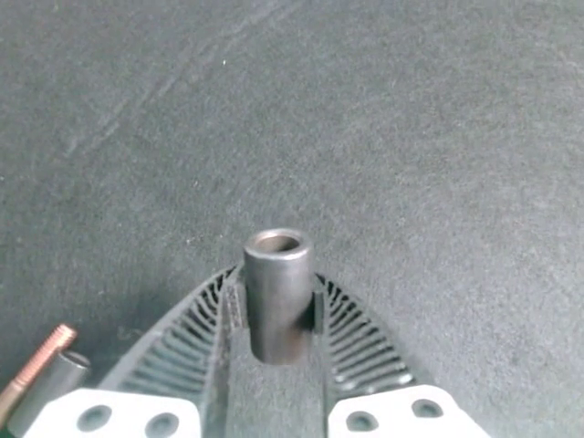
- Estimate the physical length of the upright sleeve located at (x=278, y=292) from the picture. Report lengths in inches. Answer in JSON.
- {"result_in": 1.6}
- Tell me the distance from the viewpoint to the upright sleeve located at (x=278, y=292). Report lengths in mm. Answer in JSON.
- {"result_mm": 116}
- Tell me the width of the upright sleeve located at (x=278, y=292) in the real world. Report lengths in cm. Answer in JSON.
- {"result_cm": 1.9}
